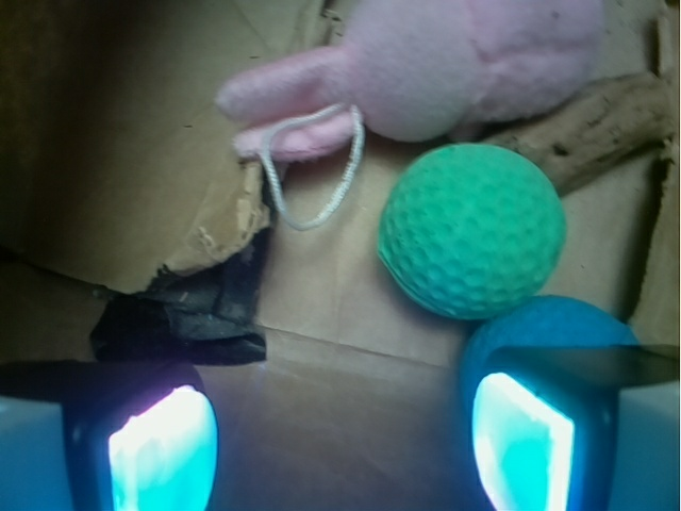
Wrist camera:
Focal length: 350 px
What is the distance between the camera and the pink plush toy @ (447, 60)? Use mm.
Approximately 69 mm.
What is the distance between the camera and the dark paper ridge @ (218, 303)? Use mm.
Approximately 94 mm.
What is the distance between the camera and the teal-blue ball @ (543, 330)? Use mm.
Approximately 75 mm.
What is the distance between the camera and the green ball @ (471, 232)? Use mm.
Approximately 68 mm.
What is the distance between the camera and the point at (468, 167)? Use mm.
Approximately 71 mm.
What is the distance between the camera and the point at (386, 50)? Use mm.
Approximately 70 mm.
